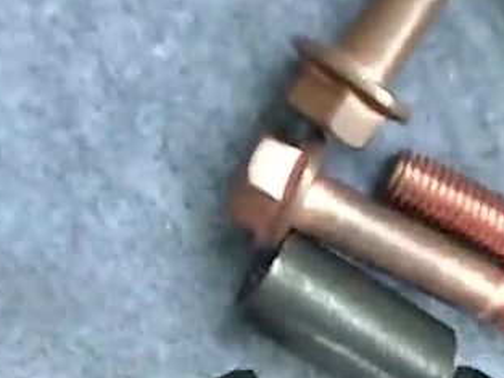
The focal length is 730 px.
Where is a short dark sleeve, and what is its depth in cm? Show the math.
Pixel: (351, 327)
Edges: (323, 370), (379, 282)
Size in pixels = sqrt((379 - 323)**2 + (370 - 282)**2) = 104 px
Actual size ~ 1.8 cm
Depth = focal length * actual size / size in pixels = 730 * 1.8 / 104 = 12.6 cm
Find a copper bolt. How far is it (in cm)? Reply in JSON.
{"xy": [442, 279], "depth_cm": 12.9}
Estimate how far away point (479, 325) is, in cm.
14.3
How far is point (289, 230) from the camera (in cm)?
12.4
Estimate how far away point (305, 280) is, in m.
0.122
